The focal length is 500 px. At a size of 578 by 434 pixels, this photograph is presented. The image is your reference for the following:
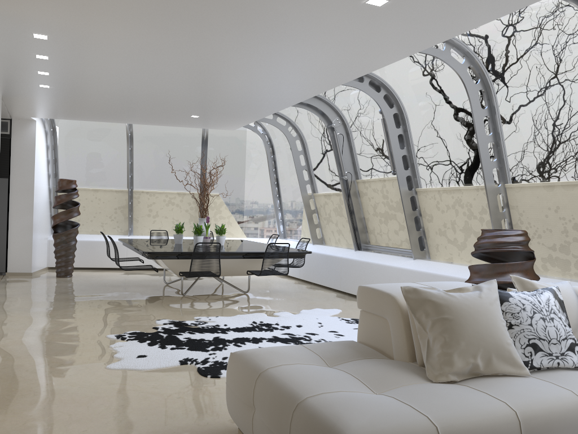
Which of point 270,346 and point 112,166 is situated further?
point 112,166

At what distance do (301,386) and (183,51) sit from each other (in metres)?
3.74

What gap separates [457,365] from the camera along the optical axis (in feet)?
8.49

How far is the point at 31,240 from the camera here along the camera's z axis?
30.8 ft

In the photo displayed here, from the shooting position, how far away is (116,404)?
3.35 metres

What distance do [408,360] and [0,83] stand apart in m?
6.34

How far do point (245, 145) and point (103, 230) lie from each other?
12.0 feet

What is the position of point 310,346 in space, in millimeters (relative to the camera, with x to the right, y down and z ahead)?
(138, 816, 3169)

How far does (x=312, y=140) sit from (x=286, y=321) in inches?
173

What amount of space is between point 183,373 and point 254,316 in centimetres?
228

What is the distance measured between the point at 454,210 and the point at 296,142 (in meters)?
4.34

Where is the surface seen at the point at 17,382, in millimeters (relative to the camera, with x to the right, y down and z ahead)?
(-2006, 1223, 3695)

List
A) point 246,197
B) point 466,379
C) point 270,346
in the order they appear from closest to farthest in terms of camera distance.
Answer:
point 466,379, point 270,346, point 246,197

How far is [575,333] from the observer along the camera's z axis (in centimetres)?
310

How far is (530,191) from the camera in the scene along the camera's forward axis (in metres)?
5.40

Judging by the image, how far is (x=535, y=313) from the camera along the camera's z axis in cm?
288

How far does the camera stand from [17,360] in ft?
13.9

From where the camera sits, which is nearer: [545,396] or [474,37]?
[545,396]

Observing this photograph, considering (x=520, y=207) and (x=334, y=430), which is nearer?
(x=334, y=430)

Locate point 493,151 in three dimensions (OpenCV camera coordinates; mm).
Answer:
(2360, -760, 5788)

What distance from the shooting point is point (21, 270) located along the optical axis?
9.35 meters

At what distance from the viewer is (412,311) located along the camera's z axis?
283 centimetres

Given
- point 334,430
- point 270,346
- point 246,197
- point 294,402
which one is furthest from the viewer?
point 246,197
